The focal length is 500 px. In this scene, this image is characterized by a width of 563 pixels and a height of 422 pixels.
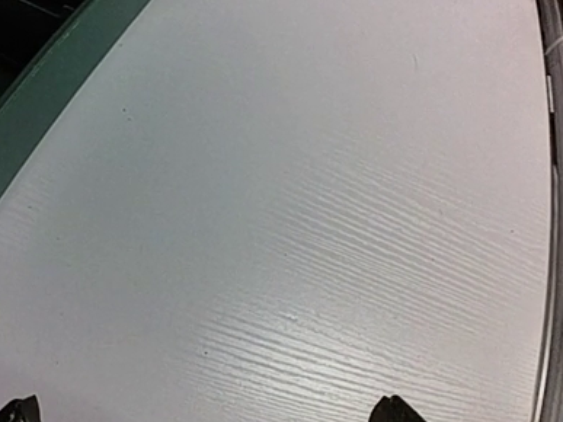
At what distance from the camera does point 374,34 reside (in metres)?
0.370

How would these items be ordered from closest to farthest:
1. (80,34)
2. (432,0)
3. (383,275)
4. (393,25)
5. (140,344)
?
(80,34) → (140,344) → (383,275) → (393,25) → (432,0)

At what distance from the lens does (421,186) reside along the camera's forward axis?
33.2 centimetres

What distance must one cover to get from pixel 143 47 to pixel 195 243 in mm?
134

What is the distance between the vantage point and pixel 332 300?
28.3 cm

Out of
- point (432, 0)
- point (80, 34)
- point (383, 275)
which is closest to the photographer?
point (80, 34)

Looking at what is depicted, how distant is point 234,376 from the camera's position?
252mm

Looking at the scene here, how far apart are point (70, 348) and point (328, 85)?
235 millimetres

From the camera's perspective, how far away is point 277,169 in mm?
300

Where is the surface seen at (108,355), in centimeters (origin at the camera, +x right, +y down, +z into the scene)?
(-8.6, 7.5, 23.4)

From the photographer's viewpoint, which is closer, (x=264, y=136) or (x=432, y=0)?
(x=264, y=136)

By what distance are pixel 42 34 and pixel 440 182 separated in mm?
271

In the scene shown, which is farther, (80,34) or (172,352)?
(172,352)

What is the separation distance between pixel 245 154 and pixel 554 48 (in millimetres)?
374

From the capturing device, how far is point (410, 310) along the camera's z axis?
0.298 m

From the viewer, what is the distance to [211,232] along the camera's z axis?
0.274 m

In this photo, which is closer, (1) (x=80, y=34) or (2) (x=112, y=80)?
(1) (x=80, y=34)

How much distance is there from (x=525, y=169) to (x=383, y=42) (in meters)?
0.155

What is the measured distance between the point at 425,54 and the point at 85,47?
0.876 feet

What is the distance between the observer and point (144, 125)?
283 mm

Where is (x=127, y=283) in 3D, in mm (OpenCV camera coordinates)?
(-80, 38, 249)

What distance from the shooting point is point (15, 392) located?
21.1 cm

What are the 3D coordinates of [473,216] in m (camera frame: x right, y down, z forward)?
(0.138, 0.005, 0.340)
